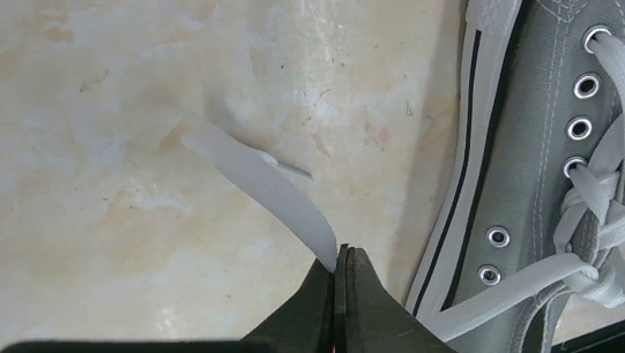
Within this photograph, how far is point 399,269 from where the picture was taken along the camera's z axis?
0.236m

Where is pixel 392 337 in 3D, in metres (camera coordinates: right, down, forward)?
(0.014, 0.027, 0.082)

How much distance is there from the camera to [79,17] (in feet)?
0.490

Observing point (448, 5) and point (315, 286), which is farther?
point (448, 5)

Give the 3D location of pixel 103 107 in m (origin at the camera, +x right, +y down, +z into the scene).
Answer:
(-0.065, -0.021, 0.162)

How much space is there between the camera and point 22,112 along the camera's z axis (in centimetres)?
15.4

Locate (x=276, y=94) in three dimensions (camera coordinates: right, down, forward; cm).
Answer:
(-1.2, -2.9, 17.9)

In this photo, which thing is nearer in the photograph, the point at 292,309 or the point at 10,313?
the point at 292,309

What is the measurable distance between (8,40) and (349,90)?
0.354 ft

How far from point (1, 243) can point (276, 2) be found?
0.394 ft

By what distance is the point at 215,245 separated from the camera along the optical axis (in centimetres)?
19.6

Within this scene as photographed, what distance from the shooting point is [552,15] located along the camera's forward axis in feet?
0.521

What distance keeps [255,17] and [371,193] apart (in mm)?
86

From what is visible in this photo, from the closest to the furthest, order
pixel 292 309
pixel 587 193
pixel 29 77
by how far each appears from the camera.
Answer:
pixel 292 309 → pixel 29 77 → pixel 587 193

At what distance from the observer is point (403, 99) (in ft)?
0.649

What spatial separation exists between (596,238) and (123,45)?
0.169 m

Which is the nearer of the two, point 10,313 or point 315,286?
point 315,286

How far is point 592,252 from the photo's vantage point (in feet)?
0.557

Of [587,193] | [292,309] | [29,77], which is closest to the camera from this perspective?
[292,309]

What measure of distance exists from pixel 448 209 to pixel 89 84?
0.150 meters

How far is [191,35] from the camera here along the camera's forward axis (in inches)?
6.36

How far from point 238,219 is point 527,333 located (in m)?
0.130

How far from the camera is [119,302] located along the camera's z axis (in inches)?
7.57
